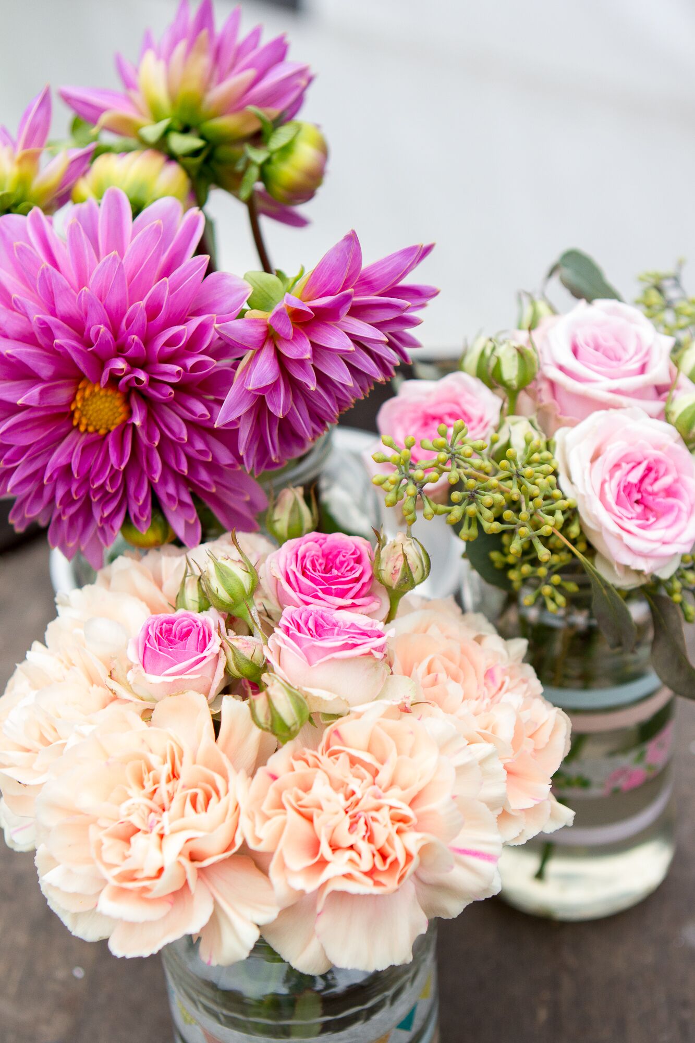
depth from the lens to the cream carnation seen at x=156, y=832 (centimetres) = 37.4
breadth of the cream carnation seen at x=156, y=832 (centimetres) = 6.7
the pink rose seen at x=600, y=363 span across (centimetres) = 4.3
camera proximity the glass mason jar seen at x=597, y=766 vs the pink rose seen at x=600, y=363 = pink rose
